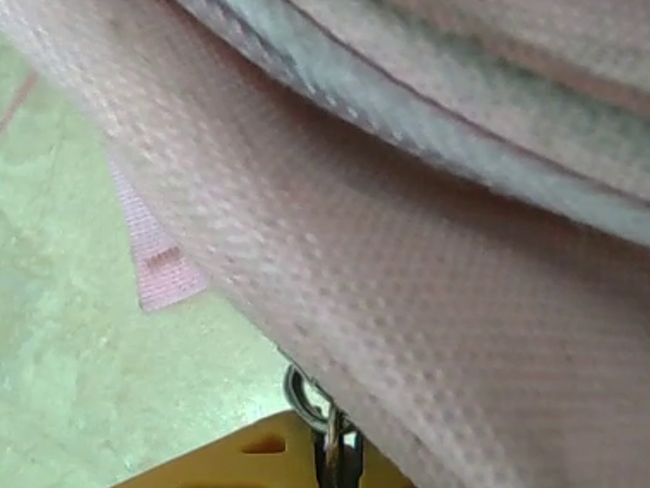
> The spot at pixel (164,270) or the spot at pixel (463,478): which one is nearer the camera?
Of the spot at pixel (164,270) and the spot at pixel (463,478), the lower depth value goes to the spot at pixel (463,478).
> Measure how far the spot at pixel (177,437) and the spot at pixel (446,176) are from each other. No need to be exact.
A string stretched from the spot at pixel (177,437) to the spot at pixel (446,176) would measure 11 centimeters.
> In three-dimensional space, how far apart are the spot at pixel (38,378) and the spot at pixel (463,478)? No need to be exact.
A string stretched from the spot at pixel (38,378) to the spot at pixel (463,478) would measure 15 centimeters.
